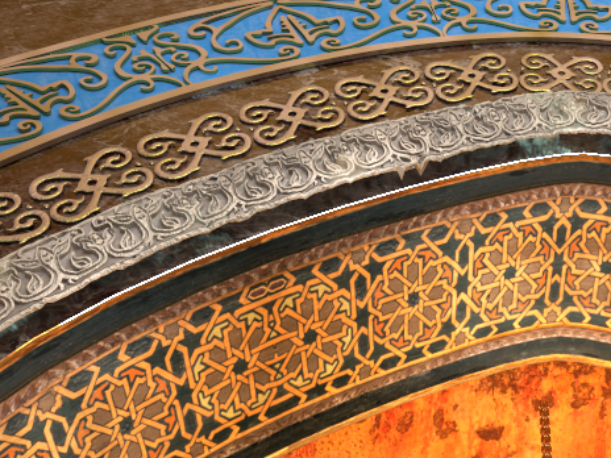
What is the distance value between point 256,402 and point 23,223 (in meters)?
0.99

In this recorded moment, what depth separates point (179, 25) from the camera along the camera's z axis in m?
4.64

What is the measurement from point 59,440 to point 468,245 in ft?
4.71

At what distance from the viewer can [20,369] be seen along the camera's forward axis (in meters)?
3.53

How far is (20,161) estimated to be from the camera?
4095 mm

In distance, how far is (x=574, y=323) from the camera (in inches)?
179

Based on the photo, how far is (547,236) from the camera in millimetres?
4220

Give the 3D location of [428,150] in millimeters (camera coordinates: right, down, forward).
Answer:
(399, -265, 3870)

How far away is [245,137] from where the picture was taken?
161 inches

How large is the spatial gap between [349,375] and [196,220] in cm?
104

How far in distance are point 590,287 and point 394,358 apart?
808mm

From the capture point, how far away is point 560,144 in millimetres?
3995

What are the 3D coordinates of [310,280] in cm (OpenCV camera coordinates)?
(3, 18, 398)

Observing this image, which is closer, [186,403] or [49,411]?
[49,411]

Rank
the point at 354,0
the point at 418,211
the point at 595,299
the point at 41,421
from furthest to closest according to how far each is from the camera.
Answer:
the point at 354,0 → the point at 595,299 → the point at 418,211 → the point at 41,421

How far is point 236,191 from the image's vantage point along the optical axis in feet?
12.3

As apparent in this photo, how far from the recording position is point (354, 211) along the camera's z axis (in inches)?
152

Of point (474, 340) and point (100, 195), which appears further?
point (474, 340)

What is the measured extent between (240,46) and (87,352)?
1.37m

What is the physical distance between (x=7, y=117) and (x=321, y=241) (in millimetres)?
1126

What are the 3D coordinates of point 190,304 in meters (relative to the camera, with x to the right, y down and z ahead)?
(-0.33, 0.24, 3.80)

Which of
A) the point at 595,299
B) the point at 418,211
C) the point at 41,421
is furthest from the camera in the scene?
the point at 595,299

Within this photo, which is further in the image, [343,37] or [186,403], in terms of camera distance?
[343,37]
